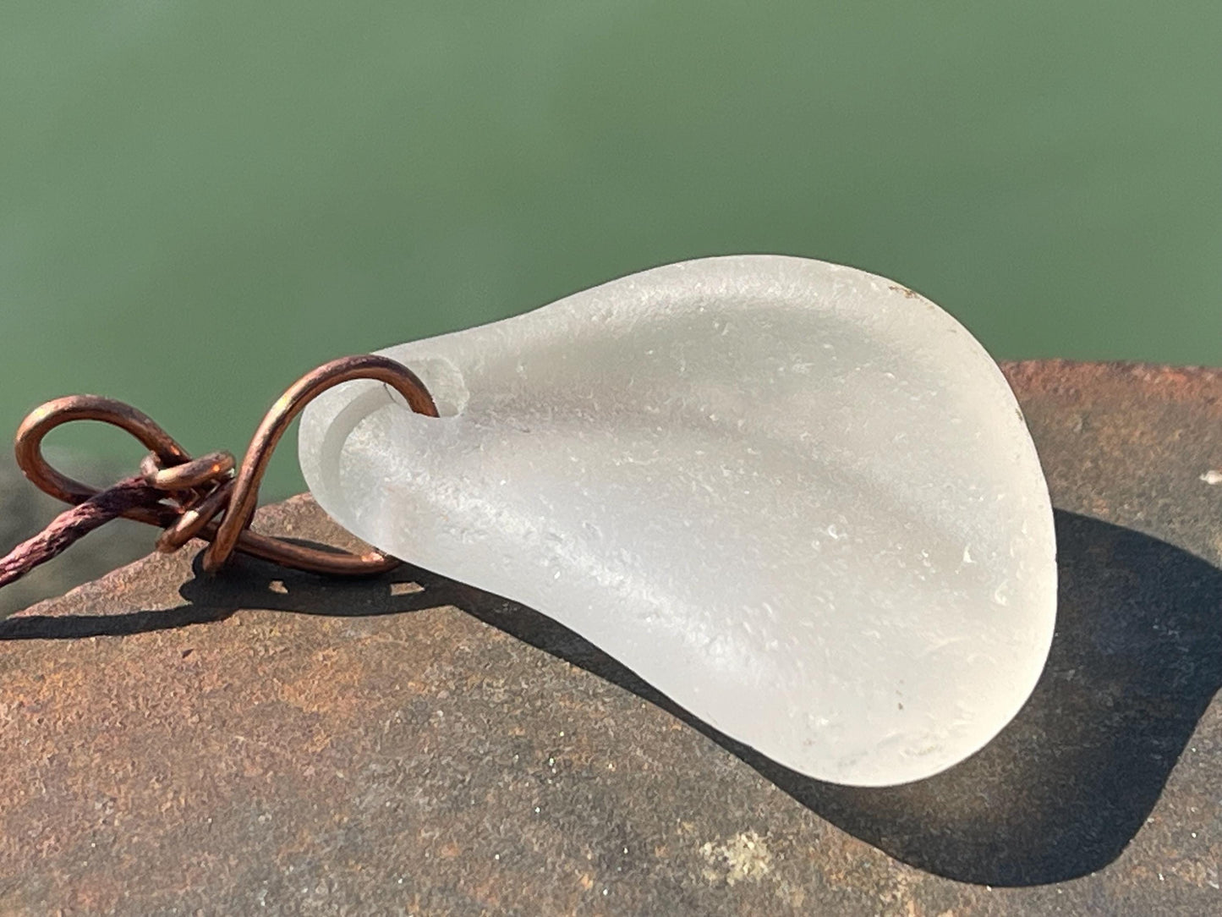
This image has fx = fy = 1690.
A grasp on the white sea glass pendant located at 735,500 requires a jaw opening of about 0.020 m.
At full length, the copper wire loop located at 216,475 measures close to 0.018 m.
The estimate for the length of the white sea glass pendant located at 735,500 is 0.033 m.
